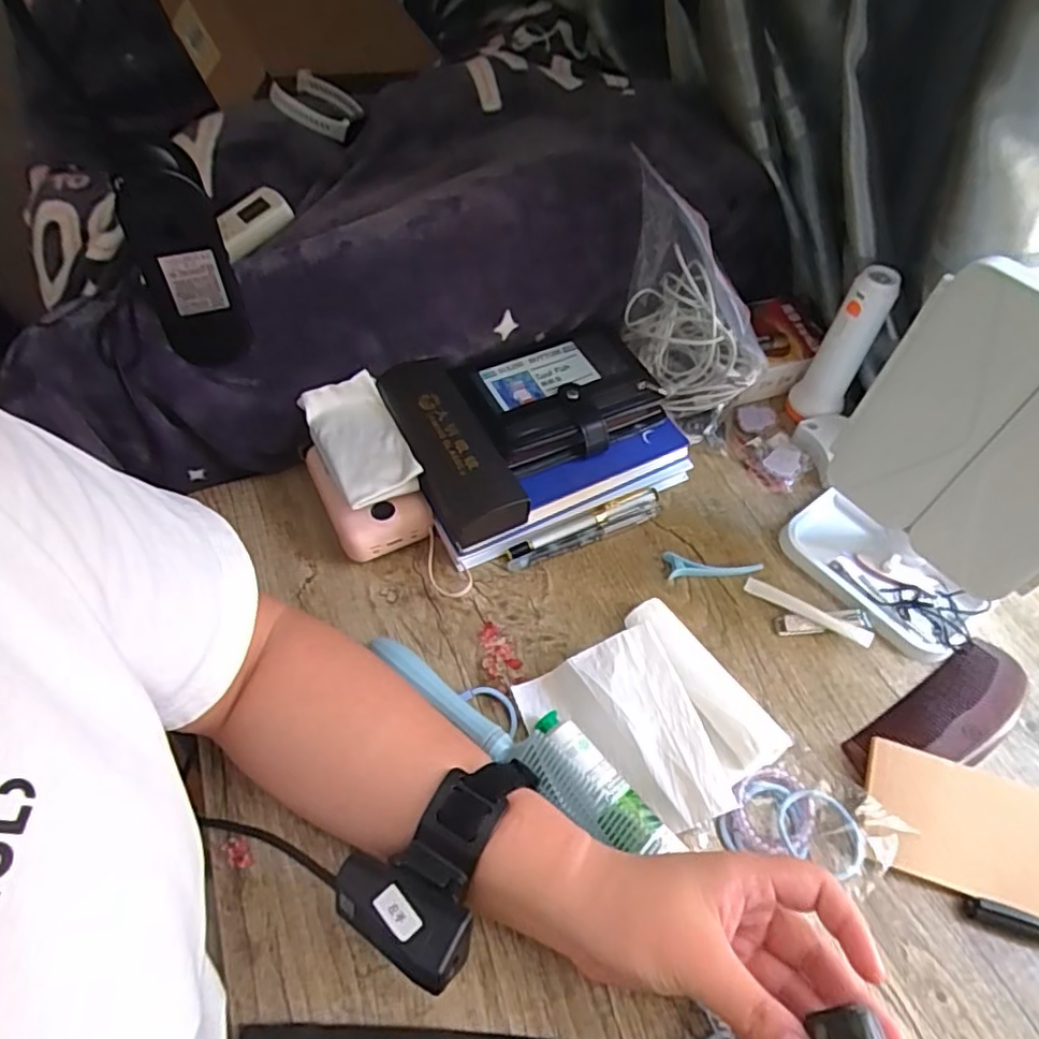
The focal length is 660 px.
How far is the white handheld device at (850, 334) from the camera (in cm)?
54.0
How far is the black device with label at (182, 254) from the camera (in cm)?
41.7
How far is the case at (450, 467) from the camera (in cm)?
48.9
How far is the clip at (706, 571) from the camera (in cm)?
49.4
